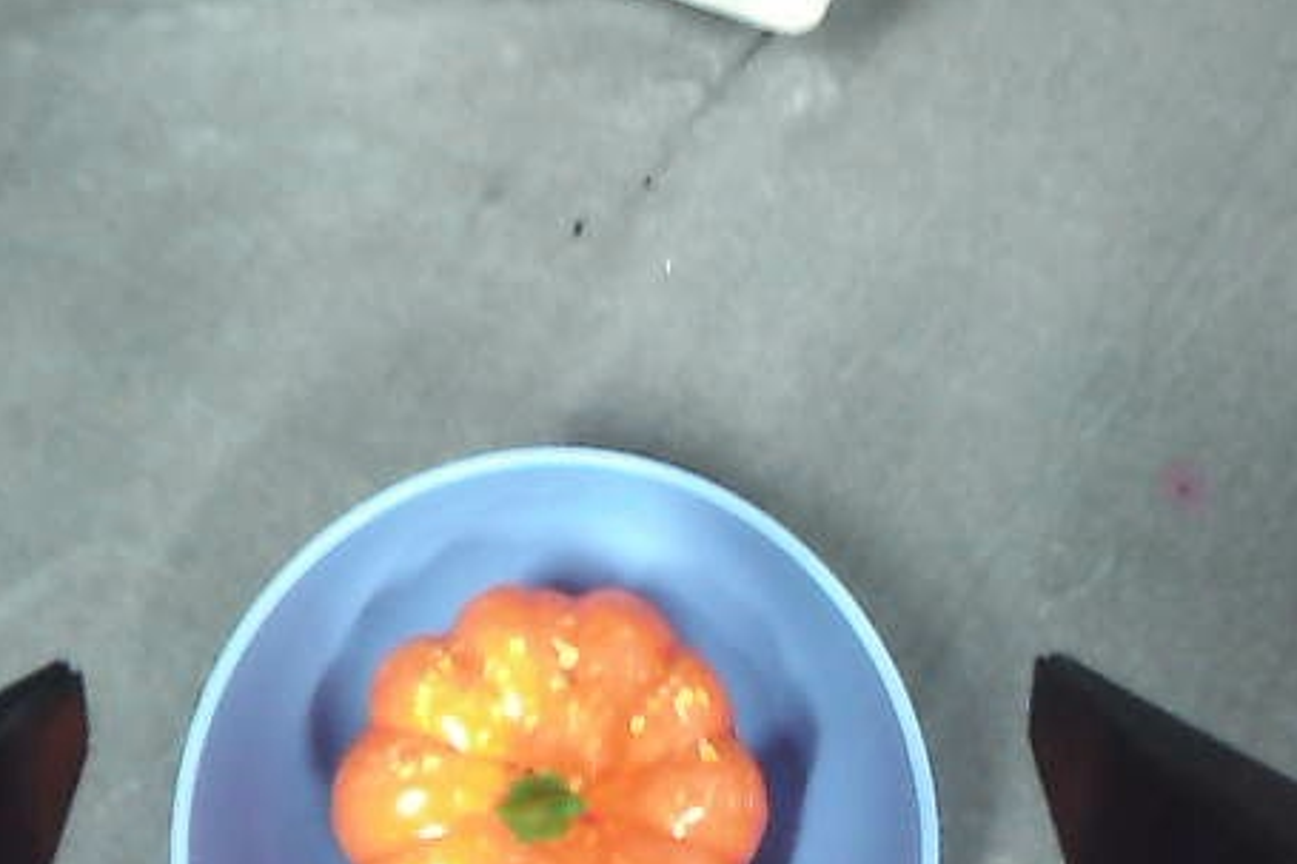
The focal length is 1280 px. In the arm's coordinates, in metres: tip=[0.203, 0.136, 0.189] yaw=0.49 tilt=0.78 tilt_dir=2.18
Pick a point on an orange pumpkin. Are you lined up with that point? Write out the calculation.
Orange pumpkin: at (548, 808)
Where the gripper would land if lowered straight down: (623, 814)
Error right in the image ~ -0.012 m
Error up in the image ~ 0.001 m
Image right, in the arm's axes = (cos(yaw), sin(yaw)) = (cos(0.49), sin(0.49)) = (0.882, 0.471)
Image up, in the arm's axes = (-sin(yaw), cos(yaw)) = (-0.471, 0.882)
Move = error right * image right + error up * image up = -0.012 * (0.882, 0.471) + 0.001 * (-0.471, 0.882) = (-0.011, -0.005) m
Target = tip + move = (0.203, 0.136) + (-0.011, -0.005) = (0.192, 0.131) m
Length of the move = sqrt((-0.011)**2 + (-0.005)**2) = 0.012 m
Lined up (within 0.02 m)? 0.012 < 0.02, so yes
